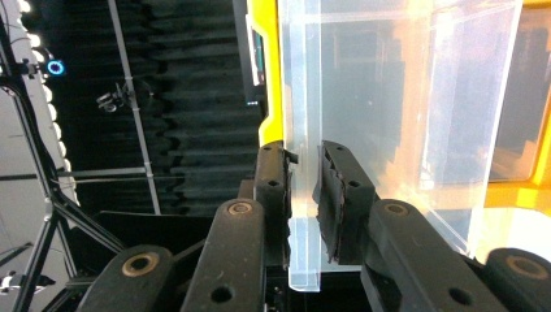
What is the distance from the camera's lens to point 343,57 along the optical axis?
0.167 metres

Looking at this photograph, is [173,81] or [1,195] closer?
[173,81]

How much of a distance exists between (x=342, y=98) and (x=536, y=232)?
184 mm

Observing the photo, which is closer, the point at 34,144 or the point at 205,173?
the point at 34,144

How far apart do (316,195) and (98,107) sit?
253.6 centimetres

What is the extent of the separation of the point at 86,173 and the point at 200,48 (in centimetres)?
140.1

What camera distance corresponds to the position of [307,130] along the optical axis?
3.87 inches

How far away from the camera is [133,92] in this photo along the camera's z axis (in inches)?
83.03

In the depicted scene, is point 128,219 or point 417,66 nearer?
point 417,66

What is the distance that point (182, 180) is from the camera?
2.303 meters

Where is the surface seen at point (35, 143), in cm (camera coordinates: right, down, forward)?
(-104.4, -5.6, 121.8)

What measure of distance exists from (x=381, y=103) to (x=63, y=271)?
1791 mm

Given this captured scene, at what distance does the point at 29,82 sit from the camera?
131.0 centimetres

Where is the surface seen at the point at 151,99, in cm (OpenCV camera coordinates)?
(-94.5, -43.4, 214.1)

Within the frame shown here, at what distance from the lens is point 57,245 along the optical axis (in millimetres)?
1386

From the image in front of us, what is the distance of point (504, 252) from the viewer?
0.060 meters

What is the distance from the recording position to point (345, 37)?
0.164m

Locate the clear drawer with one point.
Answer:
(306, 161)
